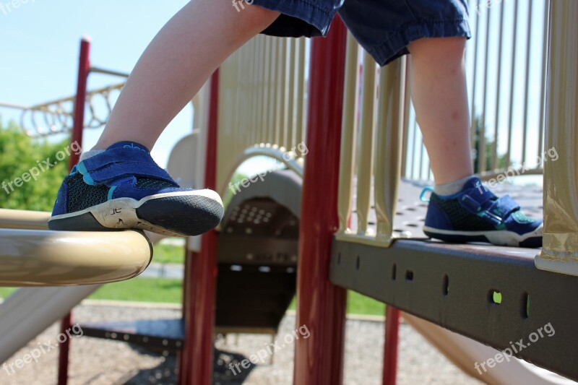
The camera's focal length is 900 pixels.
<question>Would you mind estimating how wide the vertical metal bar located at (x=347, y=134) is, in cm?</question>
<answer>Approximately 2.4 centimetres.</answer>
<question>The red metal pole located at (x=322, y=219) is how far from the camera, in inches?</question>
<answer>It's 61.4 inches away.</answer>
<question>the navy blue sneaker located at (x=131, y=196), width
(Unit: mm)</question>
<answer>Close to 83 millimetres.</answer>
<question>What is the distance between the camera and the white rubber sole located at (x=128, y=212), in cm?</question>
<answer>That's 84.6 centimetres.</answer>
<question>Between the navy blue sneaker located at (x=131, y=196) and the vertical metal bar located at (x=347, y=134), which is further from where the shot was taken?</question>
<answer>It would be the vertical metal bar.</answer>
